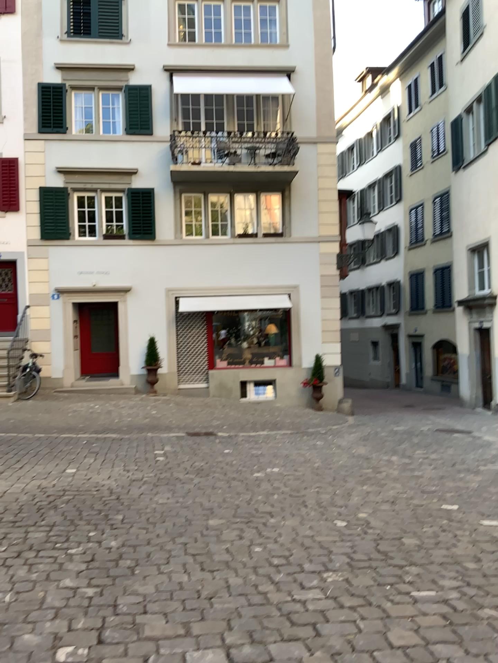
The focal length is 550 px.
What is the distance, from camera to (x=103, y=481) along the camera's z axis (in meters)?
4.99

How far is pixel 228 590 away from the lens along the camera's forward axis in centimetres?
286

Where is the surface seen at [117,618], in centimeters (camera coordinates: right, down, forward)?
(-61, 137, 256)

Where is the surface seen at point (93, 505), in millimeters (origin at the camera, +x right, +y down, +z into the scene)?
(-1204, 1410, 4305)

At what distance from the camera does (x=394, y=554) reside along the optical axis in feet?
11.0

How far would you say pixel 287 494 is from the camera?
4617mm

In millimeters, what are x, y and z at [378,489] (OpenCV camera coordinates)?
(1121, 1419, 4738)

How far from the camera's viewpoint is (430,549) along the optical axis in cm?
345

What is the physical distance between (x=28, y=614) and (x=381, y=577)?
1811 millimetres

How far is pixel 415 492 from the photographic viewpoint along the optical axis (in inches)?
183

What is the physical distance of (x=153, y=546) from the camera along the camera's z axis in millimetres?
3463

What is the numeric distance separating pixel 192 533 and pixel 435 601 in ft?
5.27

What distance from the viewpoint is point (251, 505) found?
434 cm

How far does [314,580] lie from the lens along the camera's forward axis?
2.98m
